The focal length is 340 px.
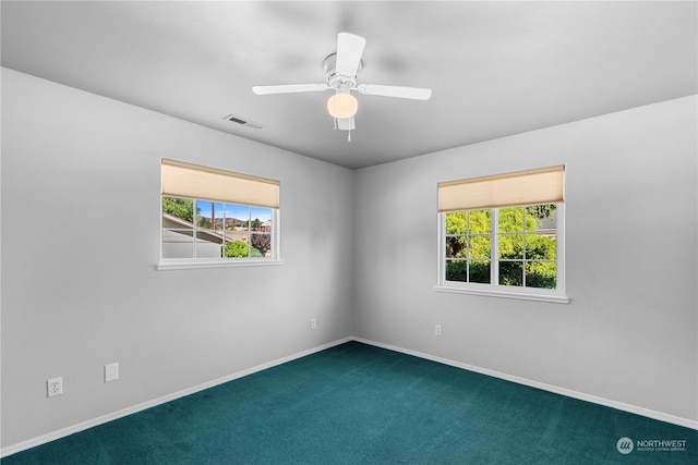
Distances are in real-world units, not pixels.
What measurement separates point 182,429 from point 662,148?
4.25 metres

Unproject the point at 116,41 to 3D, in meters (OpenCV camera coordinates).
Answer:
(-1.31, -1.07, 1.92)

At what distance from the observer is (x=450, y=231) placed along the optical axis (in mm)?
4066

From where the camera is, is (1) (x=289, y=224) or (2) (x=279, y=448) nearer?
(2) (x=279, y=448)

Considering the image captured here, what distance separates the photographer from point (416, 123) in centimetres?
312

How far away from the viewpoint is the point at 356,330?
4832 millimetres

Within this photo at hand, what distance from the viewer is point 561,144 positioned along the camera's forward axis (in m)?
3.16

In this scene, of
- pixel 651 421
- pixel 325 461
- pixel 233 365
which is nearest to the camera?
pixel 325 461

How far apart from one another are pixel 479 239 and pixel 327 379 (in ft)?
7.26

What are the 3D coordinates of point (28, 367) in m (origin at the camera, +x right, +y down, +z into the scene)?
(-2.12, 0.90, 2.27)

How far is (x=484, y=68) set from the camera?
7.15ft

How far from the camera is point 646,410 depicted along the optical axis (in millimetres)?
2725

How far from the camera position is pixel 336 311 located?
182 inches

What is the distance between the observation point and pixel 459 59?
2078mm

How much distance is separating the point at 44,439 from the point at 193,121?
2.62 metres

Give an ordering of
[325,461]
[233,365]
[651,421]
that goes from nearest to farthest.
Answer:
[325,461], [651,421], [233,365]

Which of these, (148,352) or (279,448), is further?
(148,352)

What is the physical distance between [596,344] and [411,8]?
3.05m

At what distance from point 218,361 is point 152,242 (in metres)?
1.31

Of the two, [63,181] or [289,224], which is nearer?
[63,181]

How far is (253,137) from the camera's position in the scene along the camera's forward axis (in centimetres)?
356

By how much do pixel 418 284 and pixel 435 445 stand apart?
2024 mm

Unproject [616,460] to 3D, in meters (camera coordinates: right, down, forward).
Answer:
(1.70, 1.45, 2.18)
